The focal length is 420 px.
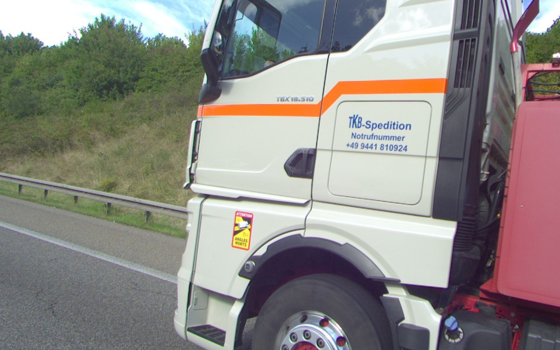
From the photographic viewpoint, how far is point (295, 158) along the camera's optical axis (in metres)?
2.73

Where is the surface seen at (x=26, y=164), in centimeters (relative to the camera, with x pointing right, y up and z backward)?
(-1441, 51, -2540)

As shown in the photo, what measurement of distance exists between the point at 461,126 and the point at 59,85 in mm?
44951

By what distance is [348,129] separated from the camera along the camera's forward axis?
253 centimetres

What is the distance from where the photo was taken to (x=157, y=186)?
18.3m

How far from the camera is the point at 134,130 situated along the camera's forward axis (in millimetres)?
27734

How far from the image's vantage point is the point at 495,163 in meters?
2.04

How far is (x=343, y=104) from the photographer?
2577 millimetres

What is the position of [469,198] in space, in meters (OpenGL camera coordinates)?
(0.99, -0.12, -2.08)

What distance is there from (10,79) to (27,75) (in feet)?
28.4

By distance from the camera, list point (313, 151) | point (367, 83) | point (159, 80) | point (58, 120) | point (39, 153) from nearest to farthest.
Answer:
point (367, 83) → point (313, 151) → point (39, 153) → point (58, 120) → point (159, 80)

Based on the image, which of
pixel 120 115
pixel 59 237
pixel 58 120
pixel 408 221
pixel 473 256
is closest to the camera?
pixel 473 256

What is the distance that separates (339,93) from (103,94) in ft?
123

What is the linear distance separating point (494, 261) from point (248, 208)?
1.62 metres

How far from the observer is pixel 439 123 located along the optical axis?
2.22 metres

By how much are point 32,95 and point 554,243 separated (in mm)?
45620

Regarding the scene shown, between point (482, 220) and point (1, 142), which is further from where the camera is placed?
point (1, 142)

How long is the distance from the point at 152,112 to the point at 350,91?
29.5 metres

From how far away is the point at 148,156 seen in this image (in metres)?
23.3

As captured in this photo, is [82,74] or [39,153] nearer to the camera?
[39,153]

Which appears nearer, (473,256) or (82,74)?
(473,256)

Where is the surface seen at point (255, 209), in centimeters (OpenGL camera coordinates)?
(-17, -23, -290)

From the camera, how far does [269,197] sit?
2.83 meters
